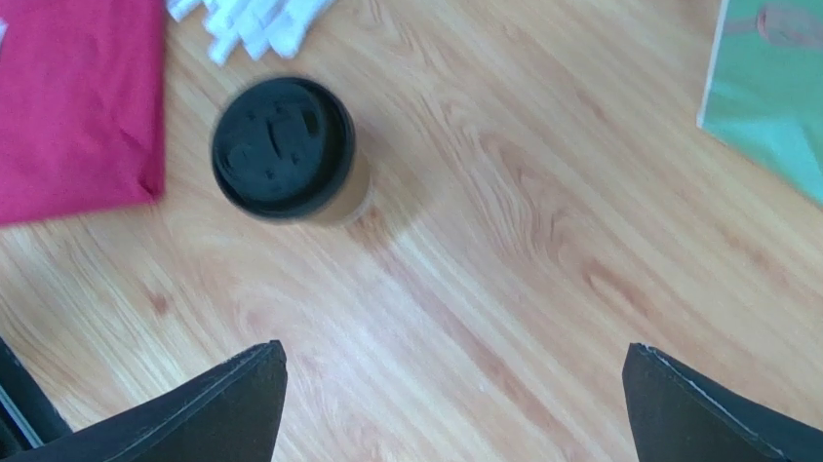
Estimate the camera's range to the lid. In cm, please. Digits only.
Answer: 36.4
need width of the lid
In cm, please. Digits only.
Answer: 8.4
